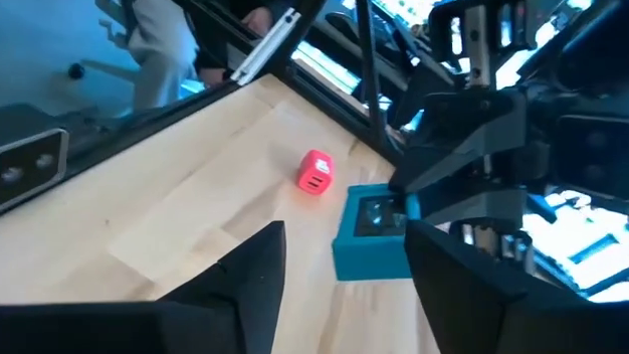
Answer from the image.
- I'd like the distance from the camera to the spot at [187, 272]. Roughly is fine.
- About 23 cm.
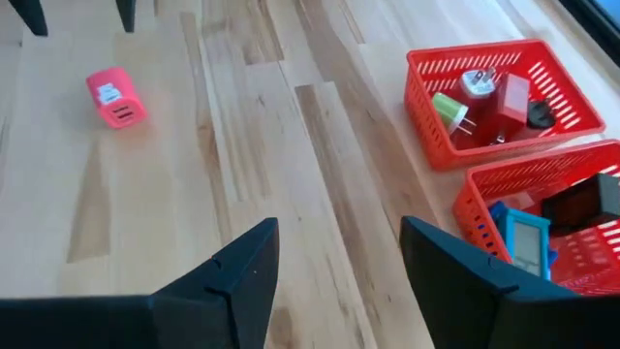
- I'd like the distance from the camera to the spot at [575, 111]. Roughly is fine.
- About 29 cm.
